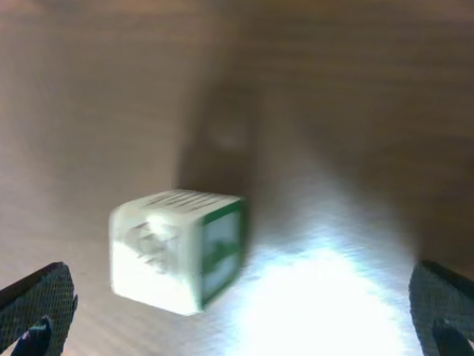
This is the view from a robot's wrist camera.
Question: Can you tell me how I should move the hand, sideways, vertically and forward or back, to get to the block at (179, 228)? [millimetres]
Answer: Left by 16 millimeters / up by 14 millimeters / forward by 9 millimeters

